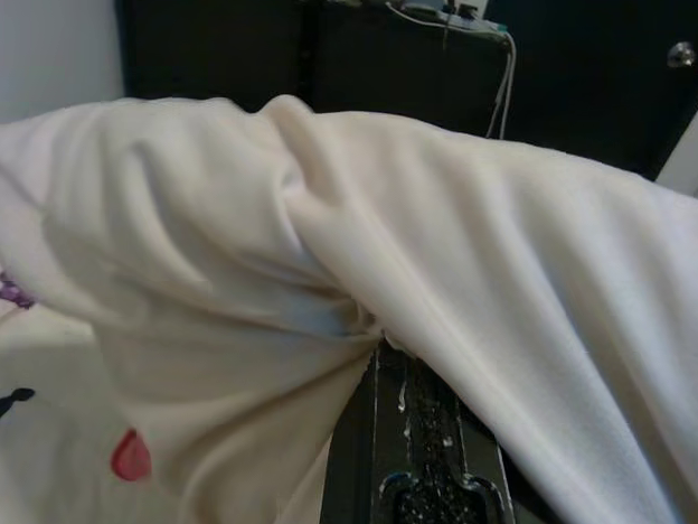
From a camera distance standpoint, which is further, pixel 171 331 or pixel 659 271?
pixel 171 331

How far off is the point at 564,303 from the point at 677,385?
0.020m

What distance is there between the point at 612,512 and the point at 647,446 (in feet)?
0.043

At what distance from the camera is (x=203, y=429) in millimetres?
123

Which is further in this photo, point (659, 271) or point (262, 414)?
point (262, 414)

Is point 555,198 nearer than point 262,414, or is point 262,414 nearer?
point 555,198

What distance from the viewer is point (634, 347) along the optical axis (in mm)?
71

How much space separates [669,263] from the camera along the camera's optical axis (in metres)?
0.074

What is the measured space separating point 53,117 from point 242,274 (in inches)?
3.58

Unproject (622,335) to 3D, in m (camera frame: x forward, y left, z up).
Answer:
(0.072, -0.044, -0.012)

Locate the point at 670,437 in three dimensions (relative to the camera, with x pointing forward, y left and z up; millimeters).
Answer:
(68, -49, -27)

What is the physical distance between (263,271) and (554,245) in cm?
5.7

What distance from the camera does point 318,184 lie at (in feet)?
0.315

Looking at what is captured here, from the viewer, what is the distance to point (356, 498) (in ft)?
0.206

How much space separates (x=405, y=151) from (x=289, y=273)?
36 millimetres

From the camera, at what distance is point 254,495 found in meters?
0.119

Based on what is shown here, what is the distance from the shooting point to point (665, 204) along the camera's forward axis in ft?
0.269

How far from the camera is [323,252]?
8.7 cm

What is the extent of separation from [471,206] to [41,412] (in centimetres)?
47.9

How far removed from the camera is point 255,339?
10.9 centimetres

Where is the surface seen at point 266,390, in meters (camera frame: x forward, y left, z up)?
(0.113, 0.020, -0.032)
